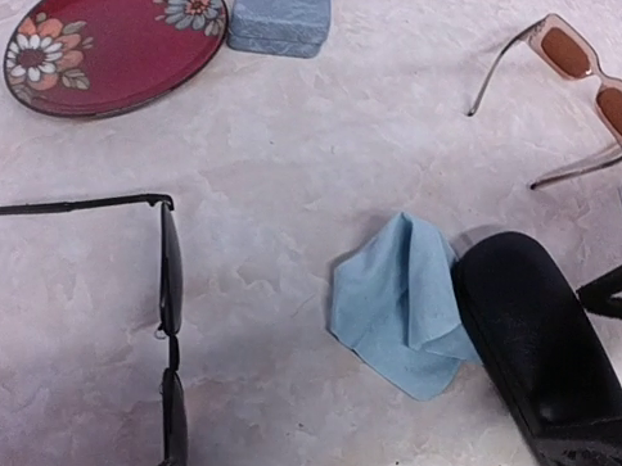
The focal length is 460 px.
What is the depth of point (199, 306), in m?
0.21
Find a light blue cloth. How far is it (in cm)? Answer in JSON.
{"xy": [393, 316], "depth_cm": 23.9}
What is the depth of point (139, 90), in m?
0.23
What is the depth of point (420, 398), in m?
0.23
